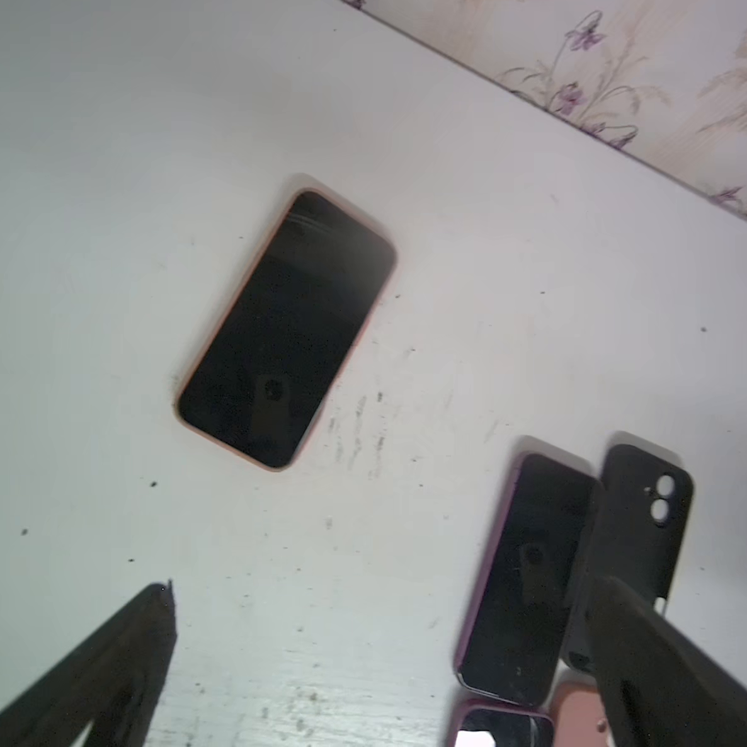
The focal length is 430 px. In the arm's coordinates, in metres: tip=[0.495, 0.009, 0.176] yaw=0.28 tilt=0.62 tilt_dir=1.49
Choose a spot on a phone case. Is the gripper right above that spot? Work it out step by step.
Phone case: at (634, 540)
Where the gripper would land: (311, 487)
Gap right in the image ≈ 0.237 m
Gap up in the image ≈ -0.045 m
Image right, in the arm's axes = (cos(yaw), sin(yaw)) = (cos(0.28), sin(0.28)) = (0.961, 0.276)
Image up, in the arm's axes = (-sin(yaw), cos(yaw)) = (-0.276, 0.961)
Move = gap right · image right + gap up · image up = 0.237 · (0.961, 0.276) + (-0.045) · (-0.276, 0.961) = (0.240, 0.022) m
Goal = tip + move = (0.495, 0.009) + (0.240, 0.022) = (0.735, 0.031) m
Length of the move = √(0.240² + 0.022²) = 0.241 m
Lined up (within 0.02 m)? 0.241 ≥ 0.02, so no
